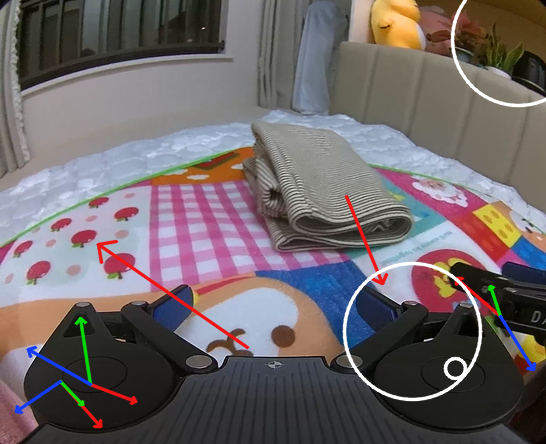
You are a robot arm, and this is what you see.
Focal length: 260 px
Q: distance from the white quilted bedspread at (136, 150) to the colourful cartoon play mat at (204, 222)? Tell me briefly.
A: Straight line: 35.7cm.
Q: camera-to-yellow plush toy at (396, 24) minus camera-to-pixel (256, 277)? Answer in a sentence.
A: The gap is 47.2cm.
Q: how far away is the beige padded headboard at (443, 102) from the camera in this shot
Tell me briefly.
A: Somewhere near 59.6cm.
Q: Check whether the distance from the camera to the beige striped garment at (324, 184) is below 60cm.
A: Yes.
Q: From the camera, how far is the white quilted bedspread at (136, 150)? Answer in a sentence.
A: It's about 48.4cm away.
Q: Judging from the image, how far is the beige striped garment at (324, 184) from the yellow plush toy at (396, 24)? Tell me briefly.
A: Somewhere around 93.9cm.
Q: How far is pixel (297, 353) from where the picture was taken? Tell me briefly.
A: 14.9cm.
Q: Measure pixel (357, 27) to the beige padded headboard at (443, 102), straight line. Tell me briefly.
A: Close to 54.4cm.
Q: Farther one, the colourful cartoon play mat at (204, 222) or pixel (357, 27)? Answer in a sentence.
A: The farther one is pixel (357, 27).
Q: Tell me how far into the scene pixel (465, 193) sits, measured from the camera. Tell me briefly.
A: About 40.1cm from the camera.
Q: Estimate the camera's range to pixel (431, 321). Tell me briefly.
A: 8.1cm from the camera.
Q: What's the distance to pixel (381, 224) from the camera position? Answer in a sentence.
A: I'd say 26.2cm.
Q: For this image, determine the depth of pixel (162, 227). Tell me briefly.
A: About 24.3cm from the camera.
